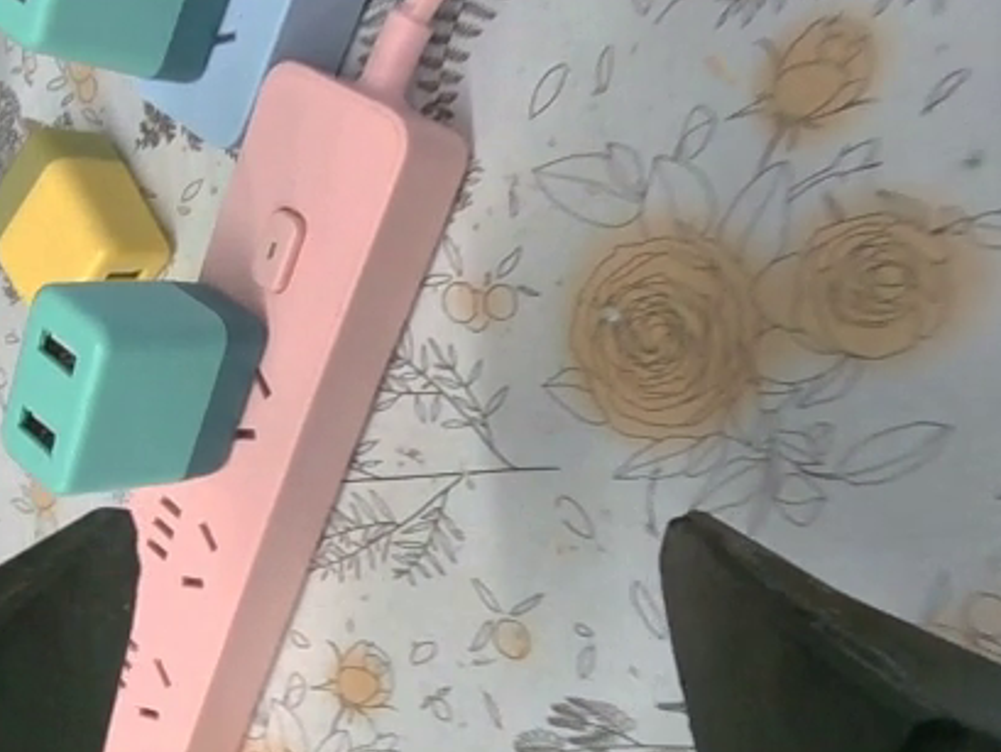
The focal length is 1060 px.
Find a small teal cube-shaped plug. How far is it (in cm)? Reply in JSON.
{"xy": [138, 346], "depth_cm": 20.8}
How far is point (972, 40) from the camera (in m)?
0.177
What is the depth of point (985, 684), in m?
0.085
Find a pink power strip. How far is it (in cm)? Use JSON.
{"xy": [353, 167], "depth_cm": 22.1}
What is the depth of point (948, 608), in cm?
18.7
